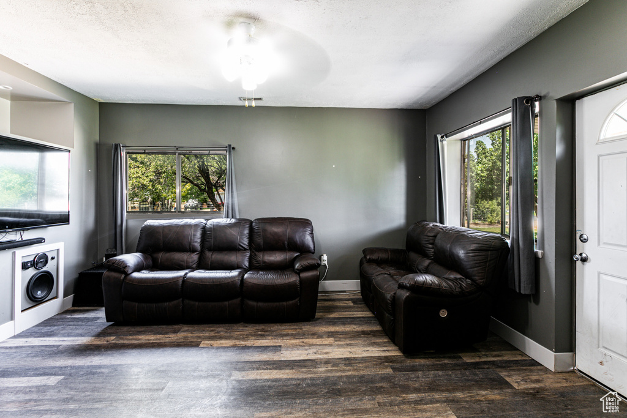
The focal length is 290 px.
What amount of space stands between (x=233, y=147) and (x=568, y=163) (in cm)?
365

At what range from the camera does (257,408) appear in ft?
5.80

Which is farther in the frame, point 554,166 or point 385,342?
point 385,342

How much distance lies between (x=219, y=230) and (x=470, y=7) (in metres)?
3.27

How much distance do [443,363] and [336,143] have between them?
2991 mm

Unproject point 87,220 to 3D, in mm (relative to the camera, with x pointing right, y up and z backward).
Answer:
(-2983, -154, -3812)

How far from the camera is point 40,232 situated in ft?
10.2

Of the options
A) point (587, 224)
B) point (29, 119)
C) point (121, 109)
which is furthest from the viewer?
point (121, 109)

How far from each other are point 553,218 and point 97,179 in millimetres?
5165

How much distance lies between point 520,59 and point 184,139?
155 inches

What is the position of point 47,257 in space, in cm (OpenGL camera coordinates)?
(-291, -54, -316)

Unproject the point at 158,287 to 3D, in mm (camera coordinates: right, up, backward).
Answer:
(-1579, -797, -2934)

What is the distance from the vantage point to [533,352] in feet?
7.71

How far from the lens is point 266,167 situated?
417 centimetres

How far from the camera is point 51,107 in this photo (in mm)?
3486

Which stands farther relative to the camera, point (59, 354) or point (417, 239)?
point (417, 239)

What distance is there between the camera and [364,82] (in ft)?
10.8

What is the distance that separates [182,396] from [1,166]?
2664 millimetres

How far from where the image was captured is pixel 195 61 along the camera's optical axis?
2764 millimetres

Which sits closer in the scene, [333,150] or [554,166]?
[554,166]

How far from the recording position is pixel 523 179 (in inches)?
92.2

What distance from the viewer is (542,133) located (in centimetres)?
229

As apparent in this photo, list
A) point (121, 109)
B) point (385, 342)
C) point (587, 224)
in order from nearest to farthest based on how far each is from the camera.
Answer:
point (587, 224) < point (385, 342) < point (121, 109)
